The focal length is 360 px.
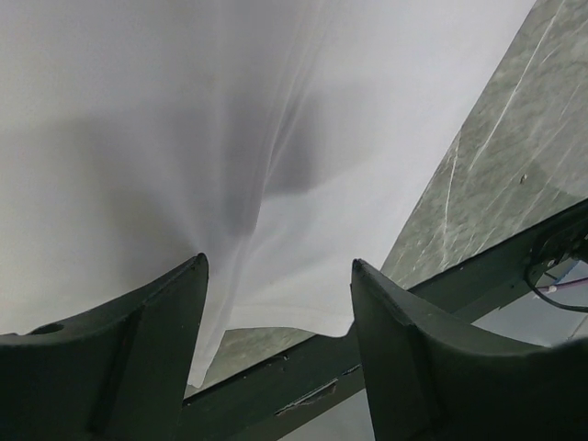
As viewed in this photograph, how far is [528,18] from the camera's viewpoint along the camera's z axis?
0.657ft

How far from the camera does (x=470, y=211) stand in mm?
286

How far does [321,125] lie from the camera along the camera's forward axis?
17.2cm

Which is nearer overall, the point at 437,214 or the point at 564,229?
the point at 437,214

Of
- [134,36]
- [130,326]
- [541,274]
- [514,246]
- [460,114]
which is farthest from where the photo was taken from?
[541,274]

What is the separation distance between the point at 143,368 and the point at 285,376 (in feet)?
0.693

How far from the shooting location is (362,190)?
0.693 ft

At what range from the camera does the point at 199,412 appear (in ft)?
0.822

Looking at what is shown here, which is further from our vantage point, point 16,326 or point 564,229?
point 564,229

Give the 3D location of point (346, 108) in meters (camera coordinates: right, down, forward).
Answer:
(0.026, -0.055, 0.174)

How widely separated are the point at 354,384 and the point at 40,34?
34.5 cm

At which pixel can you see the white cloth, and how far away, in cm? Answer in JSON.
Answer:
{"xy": [184, 119], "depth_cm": 14.0}

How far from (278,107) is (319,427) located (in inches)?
13.22

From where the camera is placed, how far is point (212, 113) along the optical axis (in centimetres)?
14.4

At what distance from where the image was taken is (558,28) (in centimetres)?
21.7

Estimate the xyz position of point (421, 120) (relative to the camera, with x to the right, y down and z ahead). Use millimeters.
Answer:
(73, -58, 203)

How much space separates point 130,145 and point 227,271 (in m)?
0.085

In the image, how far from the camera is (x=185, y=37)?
4.92 inches
